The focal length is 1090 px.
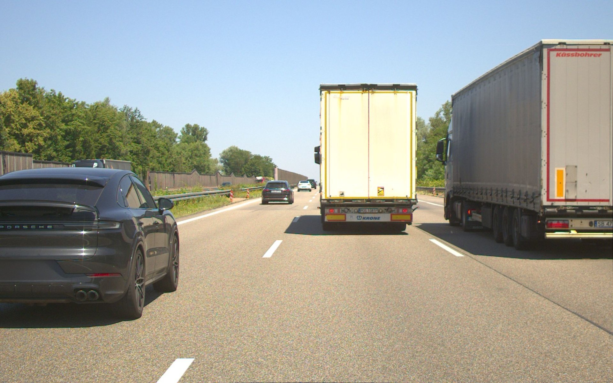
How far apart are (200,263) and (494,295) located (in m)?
6.95

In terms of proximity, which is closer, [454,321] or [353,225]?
[454,321]

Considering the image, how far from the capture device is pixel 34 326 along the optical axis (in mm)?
9187

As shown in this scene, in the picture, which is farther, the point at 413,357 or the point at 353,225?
the point at 353,225

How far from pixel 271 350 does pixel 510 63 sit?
16.1 metres

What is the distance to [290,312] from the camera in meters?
12.5

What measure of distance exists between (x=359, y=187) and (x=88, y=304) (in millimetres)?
18892

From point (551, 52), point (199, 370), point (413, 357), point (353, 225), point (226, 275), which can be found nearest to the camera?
point (199, 370)

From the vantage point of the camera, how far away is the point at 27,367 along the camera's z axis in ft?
28.9

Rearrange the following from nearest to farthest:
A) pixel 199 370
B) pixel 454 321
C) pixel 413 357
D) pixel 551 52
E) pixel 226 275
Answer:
pixel 199 370
pixel 413 357
pixel 454 321
pixel 226 275
pixel 551 52

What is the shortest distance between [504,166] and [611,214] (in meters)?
6.52

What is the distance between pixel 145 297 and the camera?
12495 mm

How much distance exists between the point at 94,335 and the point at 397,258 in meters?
11.4

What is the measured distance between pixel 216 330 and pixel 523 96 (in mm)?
13560

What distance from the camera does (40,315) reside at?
31.3 ft

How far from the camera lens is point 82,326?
9.53 m

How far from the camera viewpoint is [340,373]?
859 centimetres

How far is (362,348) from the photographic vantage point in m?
9.69

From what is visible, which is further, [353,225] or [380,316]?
[353,225]

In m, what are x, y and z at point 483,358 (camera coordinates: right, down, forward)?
(1.51, 1.44, 9.24)

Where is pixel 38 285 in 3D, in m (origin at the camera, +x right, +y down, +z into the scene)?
(-2.19, 0.80, 9.03)

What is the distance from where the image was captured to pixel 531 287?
1513 centimetres

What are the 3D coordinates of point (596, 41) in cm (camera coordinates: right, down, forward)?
(504, -249, 1885)
